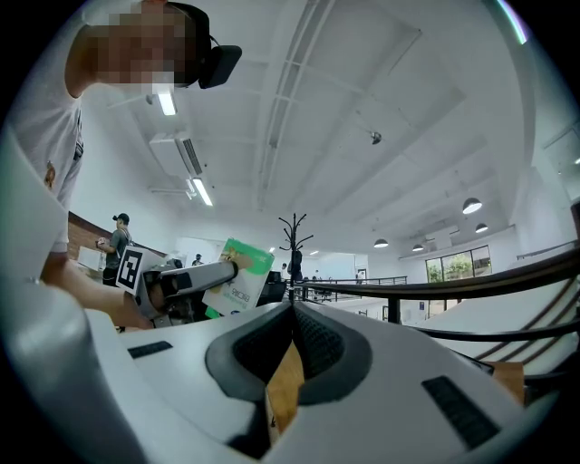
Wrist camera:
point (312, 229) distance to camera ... 6.2 metres
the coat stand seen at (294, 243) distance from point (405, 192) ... 5.2 metres
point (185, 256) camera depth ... 5.0 metres
